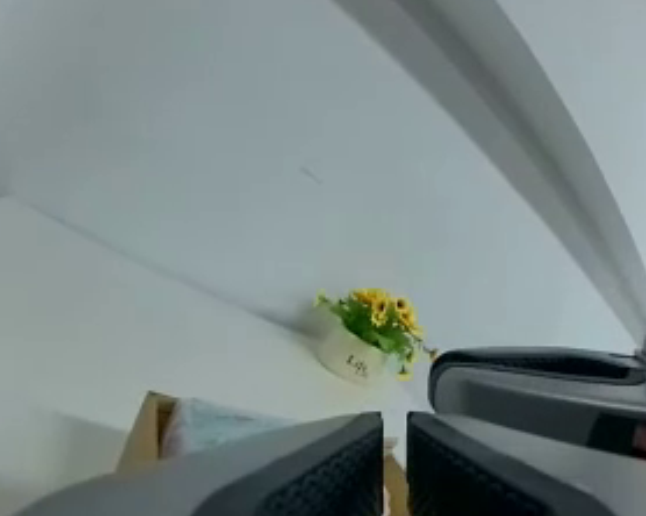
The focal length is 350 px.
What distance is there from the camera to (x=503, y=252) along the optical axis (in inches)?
34.66

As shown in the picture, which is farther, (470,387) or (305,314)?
(305,314)

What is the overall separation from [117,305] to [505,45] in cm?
79.0

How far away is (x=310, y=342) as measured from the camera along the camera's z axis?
68.3 cm

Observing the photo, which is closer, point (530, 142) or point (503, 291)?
point (530, 142)

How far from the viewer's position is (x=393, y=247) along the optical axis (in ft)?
2.44

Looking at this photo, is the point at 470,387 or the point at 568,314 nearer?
the point at 470,387

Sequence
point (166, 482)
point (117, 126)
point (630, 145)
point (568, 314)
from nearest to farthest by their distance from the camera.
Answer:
point (166, 482)
point (117, 126)
point (630, 145)
point (568, 314)

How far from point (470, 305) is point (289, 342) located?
526 mm

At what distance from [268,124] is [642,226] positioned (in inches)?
49.24

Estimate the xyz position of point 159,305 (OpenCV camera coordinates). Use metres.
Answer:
(-0.235, 0.068, 0.494)

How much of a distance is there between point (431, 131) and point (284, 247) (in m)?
0.39

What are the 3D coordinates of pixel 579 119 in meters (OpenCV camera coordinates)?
(0.577, -0.322, 0.632)

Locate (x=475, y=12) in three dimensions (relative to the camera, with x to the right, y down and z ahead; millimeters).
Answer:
(271, -471, 538)

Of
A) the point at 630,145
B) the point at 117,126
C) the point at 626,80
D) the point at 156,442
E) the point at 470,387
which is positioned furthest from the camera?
the point at 630,145

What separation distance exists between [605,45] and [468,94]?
0.40 meters

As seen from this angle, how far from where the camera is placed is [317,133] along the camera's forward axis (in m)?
0.61

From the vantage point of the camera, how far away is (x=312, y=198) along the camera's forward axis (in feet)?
2.12

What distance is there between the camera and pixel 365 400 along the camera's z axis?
0.57 meters

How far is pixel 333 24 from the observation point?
21.84 inches

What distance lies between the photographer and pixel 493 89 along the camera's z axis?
2.304ft

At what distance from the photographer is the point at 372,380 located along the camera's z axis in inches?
23.91

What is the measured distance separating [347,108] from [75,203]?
0.48 meters
